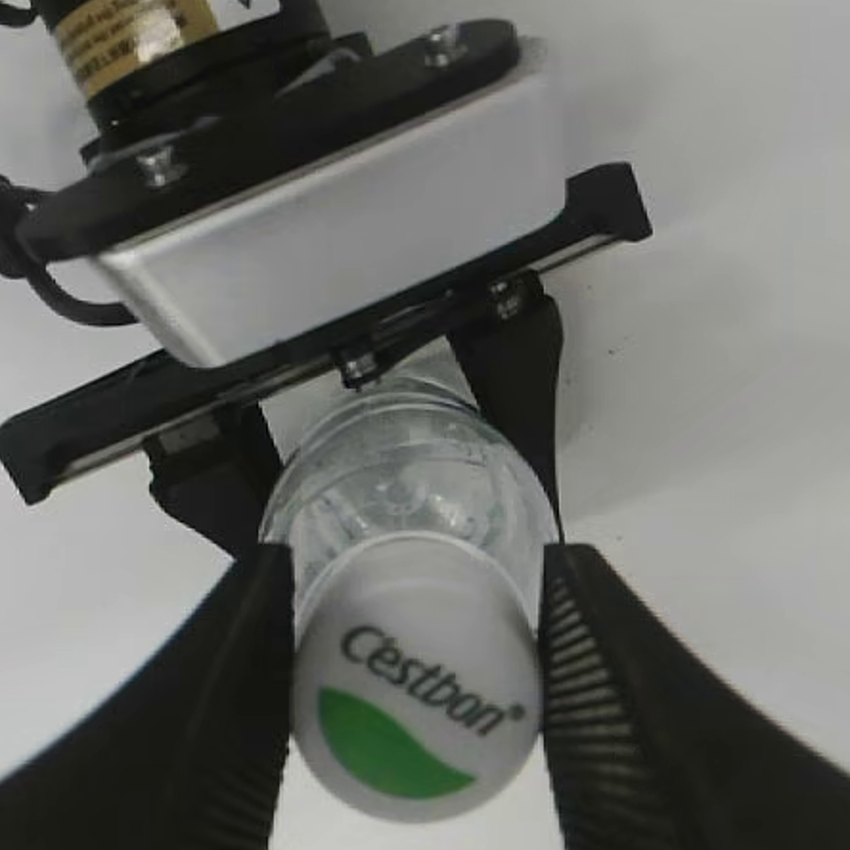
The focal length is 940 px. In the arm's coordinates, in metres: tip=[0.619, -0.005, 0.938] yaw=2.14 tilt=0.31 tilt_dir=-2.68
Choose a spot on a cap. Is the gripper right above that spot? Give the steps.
Cap: at (416, 701)
Spot straight below the gripper: (421, 615)
Error right in the image ≈ -0.001 m
Error up in the image ≈ -0.002 m
Image right, in the arm's axes = (cos(yaw), sin(yaw)) = (cos(2.14), sin(2.14)) = (-0.539, 0.842)
Image up, in the arm's axes = (-sin(yaw), cos(yaw)) = (-0.842, -0.539)
Move = error right · image right + error up · image up = -0.001 · (-0.539, 0.842) + (-0.002) · (-0.842, -0.539) = (0.002, 0.000) m
New position = tip + move = (0.619, -0.005) + (0.002, 0.000) = (0.621, -0.005) m
Length of the move = √(0.002² + 0.000²) = 0.002 m
Lined up (within 0.02 m)? 0.002 < 0.02, so yes
